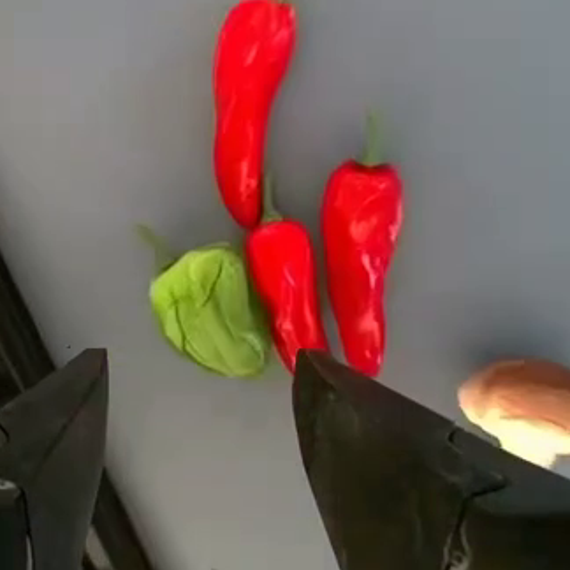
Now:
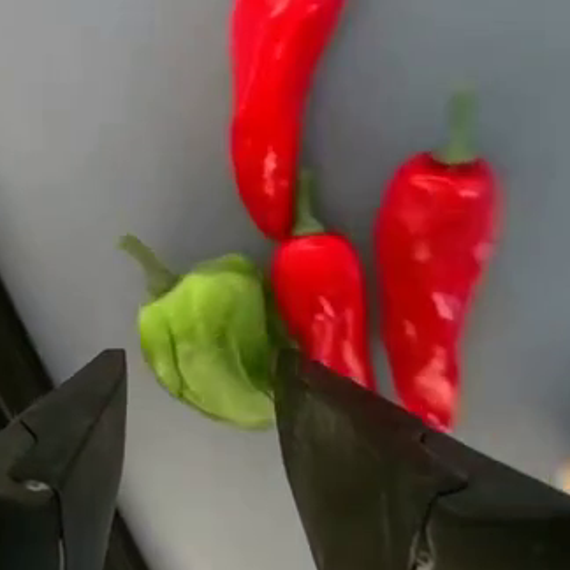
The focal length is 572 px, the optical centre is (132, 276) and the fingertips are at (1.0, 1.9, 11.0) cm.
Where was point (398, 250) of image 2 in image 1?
[337, 232]
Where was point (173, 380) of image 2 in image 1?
[177, 338]
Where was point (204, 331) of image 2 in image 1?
[200, 297]
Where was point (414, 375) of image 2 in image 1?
[353, 324]
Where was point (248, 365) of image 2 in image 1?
[234, 322]
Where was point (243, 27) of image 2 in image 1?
[222, 73]
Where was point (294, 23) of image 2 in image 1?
[259, 70]
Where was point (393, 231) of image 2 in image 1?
[333, 217]
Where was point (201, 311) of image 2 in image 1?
[197, 280]
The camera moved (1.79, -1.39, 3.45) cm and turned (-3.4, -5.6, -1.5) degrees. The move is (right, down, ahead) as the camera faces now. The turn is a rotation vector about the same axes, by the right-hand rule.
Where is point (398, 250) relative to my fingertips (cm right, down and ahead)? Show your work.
Match in image 1: (337, 232)
Lens distortion: small
Corrected for the turn = (337, 232) rotated by (3.4, 5.6, 1.5) degrees = (406, 201)
Shift in y = 201 - 250 = -49 px
Pixels from centre = 201 - 276 = -75 px
Depth = (focal length * move down - pixels from centre * move ahead) / shift = (572 * (-1.39) - (-75) * 3.45) / (-49) = (-795.08 - (-258.75)) / (-49) = -536.33 / (-49) = 10.9 cm
Right of the camera = (x - centre x) * depth / focal length = (398 - 132) * 10.9 / 572 = 5.1 cm
Down from the camera = (y - centre y) * depth / focal length = (250 - 276) * 10.9 / 572 = -0.5 cm
Offset = (right, down, depth) - fingertips = (5.1, -0.5, 10.9) - (1.0, 1.9, 11.0) = (4.1, -2.4, -0.1) cm
Between the fingers? no
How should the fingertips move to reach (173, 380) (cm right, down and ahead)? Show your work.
Match in image 1: (177, 338)
Lens distortion: small
Corrected for the turn = (177, 338) rotated by (3.4, 5.6, 1.5) degrees = (232, 306)
Shift in y = 306 - 380 = -74 px
Pixels from centre = 306 - 276 = 30 px
Depth = (focal length * move down - pixels from centre * move ahead) / shift = (572 * (-1.39) - 30 * 3.45) / (-74) = (-795.08 - 103.5) / (-74) = -898.58 / (-74) = 12.1 cm
Right of the camera = (x - centre x) * depth / focal length = (173 - 132) * 12.1 / 572 = 0.9 cm
Down from the camera = (y - centre y) * depth / focal length = (380 - 276) * 12.1 / 572 = 2.2 cm
Offset = (right, down, depth) - fingertips = (0.9, 2.2, 12.1) - (1.0, 1.9, 11.0) = (-0.1, 0.3, 1.1) cm
Between the fingers? maybe
